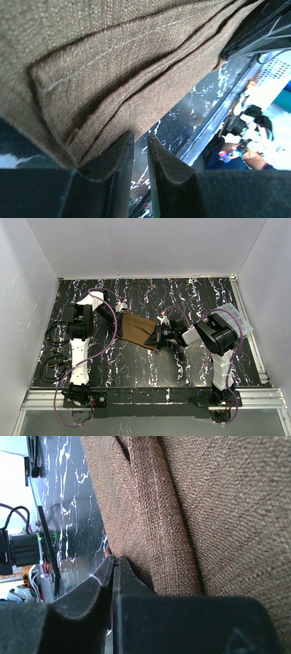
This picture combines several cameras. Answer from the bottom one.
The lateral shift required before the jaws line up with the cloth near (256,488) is 0.04 meters to the right.
